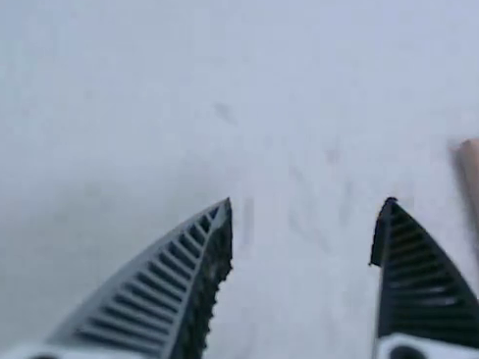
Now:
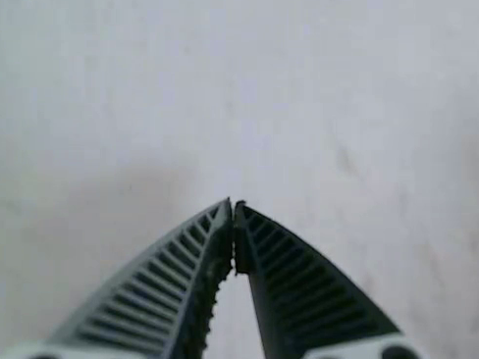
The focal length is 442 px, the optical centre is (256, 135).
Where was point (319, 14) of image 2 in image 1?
[188, 6]
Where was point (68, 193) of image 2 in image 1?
out of view
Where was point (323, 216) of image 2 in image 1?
[205, 158]
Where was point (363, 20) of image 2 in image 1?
[224, 6]
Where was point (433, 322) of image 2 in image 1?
[302, 226]
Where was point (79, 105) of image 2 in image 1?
out of view
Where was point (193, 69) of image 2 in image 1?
[88, 61]
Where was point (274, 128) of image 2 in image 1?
[158, 97]
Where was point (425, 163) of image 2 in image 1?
[282, 106]
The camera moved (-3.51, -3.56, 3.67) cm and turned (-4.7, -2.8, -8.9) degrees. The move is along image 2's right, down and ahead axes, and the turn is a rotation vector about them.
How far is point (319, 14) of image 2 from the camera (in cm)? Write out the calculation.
In image 1: (188, 6)
Lens distortion: small
With the camera's turn undone = (188, 6) rotated by (4.7, 2.8, 8.9) degrees = (232, -41)
Disparity in x = 232 − 319 = -87 px
Pixels from centre = 232 − 256 = -24 px
Depth = (focal length × move right − pixels from centre × move ahead) ÷ disparity = (442 × (-3.51) − (-24) × 3.67) ÷ (-87) = (-1551.42 − (-88.08)) ÷ (-87) = -1463.34 ÷ (-87) = 16.8 cm
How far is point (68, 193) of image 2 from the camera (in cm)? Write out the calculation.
In image 1: out of view, so can't triangulate
Estimated depth ≈ 14.7 cm
